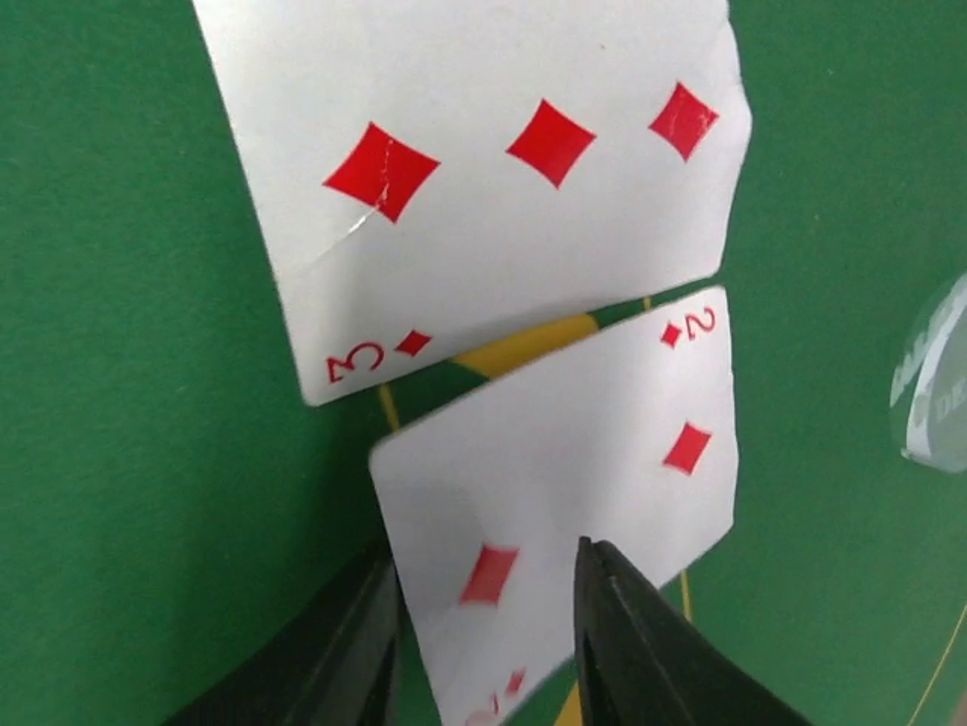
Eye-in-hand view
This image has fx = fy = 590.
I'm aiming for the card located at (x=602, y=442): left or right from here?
Right

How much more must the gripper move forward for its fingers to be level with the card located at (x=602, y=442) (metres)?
0.026 m

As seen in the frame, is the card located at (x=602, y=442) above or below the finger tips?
Above

